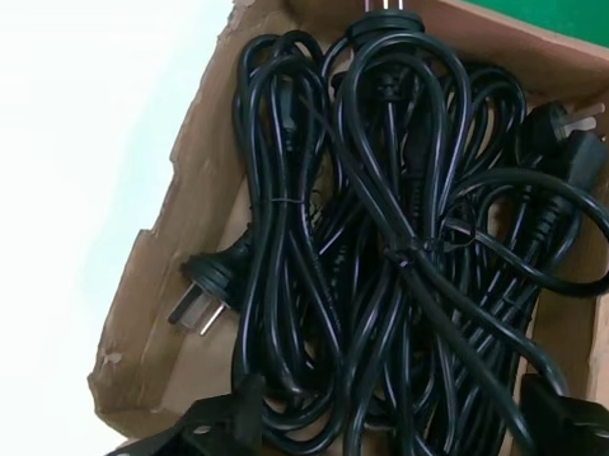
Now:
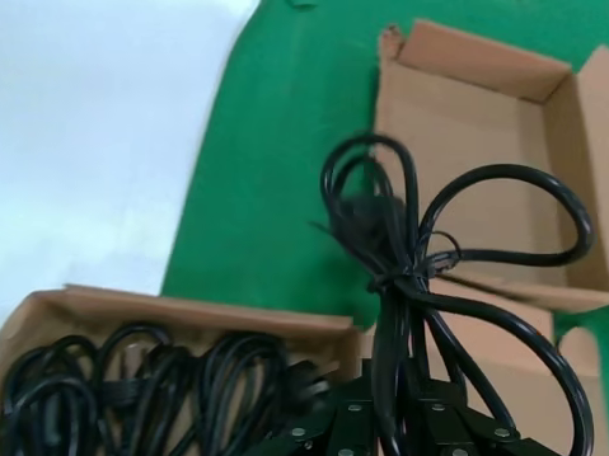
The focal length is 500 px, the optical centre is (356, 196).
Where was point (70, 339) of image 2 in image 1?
[298, 35]
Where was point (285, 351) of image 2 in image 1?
[524, 97]
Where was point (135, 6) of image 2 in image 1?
out of view
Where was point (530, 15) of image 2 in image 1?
out of view
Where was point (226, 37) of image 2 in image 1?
out of view
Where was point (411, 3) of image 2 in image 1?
out of view
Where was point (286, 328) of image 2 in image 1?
[547, 57]
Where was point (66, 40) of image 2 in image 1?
out of view
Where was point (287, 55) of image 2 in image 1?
out of view
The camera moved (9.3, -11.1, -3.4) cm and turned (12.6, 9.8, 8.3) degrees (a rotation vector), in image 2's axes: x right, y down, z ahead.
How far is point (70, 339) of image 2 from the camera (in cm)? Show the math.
In image 1: (298, 35)
Lens distortion: small
With the camera's turn undone = (298, 35) rotated by (-12.6, -9.8, -8.3) degrees = (198, 162)
Parallax in y = 162 − 339 = -177 px
Pixels from centre = 162 − 196 = -34 px
Depth = (focal length × move down − pixels from centre × move ahead) / parallax = (500 × (-11.1) − (-34) × (-3.4)) / (-177) = (-5550 − 115.6) / (-177) = -5665.6 / (-177) = 32.0 cm
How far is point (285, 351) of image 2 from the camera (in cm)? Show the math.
In image 1: (524, 97)
Lens distortion: small
With the camera's turn undone = (524, 97) rotated by (-12.6, -9.8, -8.3) degrees = (423, 194)
Parallax in y = 194 − 351 = -157 px
Pixels from centre = 194 − 196 = -2 px
Depth = (focal length × move down − pixels from centre × move ahead) / parallax = (500 × (-11.1) − (-2) × (-3.4)) / (-157) = (-5550 − 6.8) / (-157) = -5556.8 / (-157) = 35.4 cm
